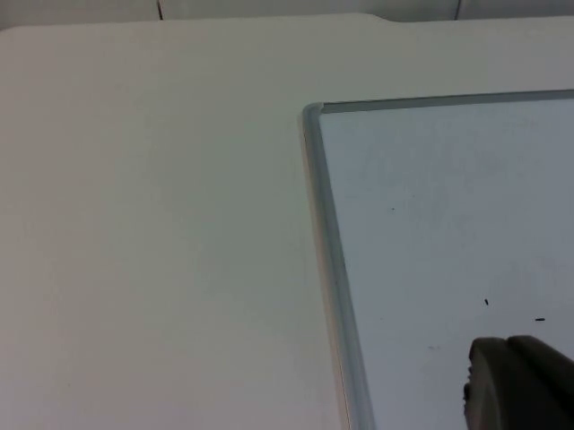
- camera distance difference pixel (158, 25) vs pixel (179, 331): 29 centimetres
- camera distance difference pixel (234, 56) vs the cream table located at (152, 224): 18 centimetres
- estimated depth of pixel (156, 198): 51 centimetres
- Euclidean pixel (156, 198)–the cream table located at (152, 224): 3 centimetres
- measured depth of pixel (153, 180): 52 centimetres
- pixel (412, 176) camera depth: 53 centimetres
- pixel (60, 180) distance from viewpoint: 52 centimetres
